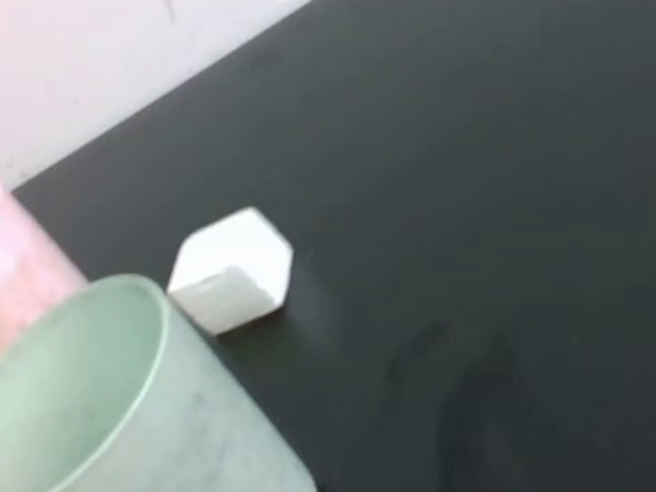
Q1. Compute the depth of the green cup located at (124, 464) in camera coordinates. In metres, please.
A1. Approximately 0.252 metres.

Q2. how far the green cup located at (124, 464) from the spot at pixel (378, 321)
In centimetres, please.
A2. Approximately 12.5 centimetres.

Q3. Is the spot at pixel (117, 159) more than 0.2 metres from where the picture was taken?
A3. Yes.

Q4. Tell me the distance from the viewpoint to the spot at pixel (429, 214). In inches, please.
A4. Approximately 14.8 inches.

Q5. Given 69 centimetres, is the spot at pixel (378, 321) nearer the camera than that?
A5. Yes.

